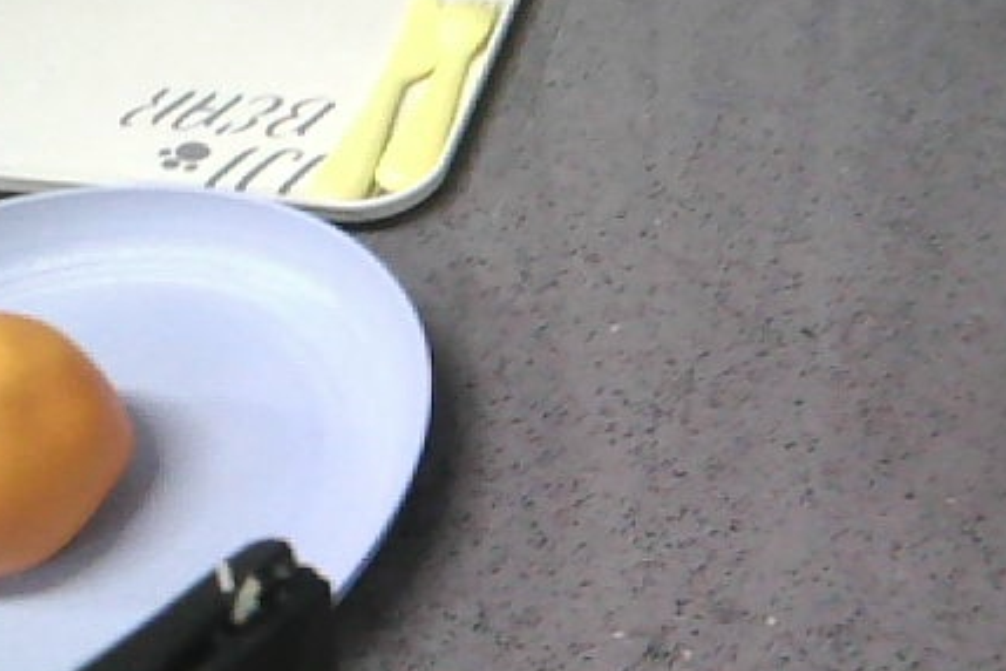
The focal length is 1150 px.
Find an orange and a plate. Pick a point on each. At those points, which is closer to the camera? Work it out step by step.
Orange: pixel (31, 428), depth ≈ 30.1 cm
Plate: pixel (261, 346), depth ≈ 38.7 cm
Depths: 30.1 < 38.7
Closer to the camera: orange
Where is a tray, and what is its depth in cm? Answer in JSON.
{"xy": [181, 31], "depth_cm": 53.8}
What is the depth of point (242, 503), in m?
0.34
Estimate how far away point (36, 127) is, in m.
0.48
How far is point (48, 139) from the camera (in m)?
0.47
